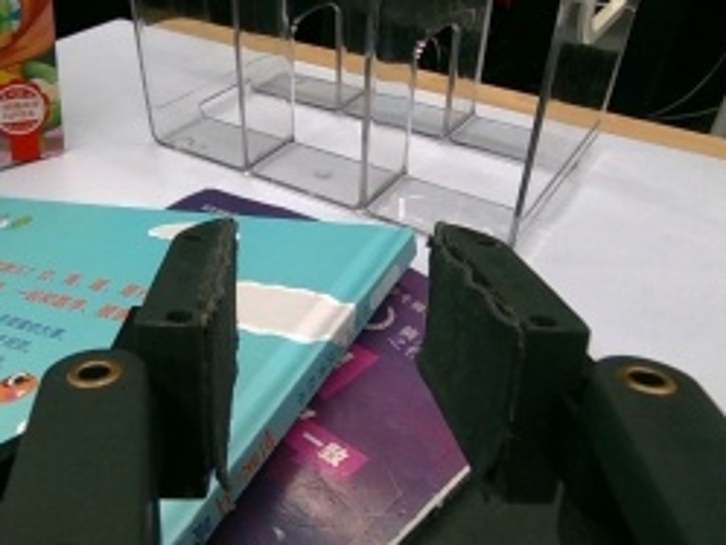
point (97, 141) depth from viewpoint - 0.396 m.
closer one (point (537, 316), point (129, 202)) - Point (537, 316).
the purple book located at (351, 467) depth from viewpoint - 0.164 m.
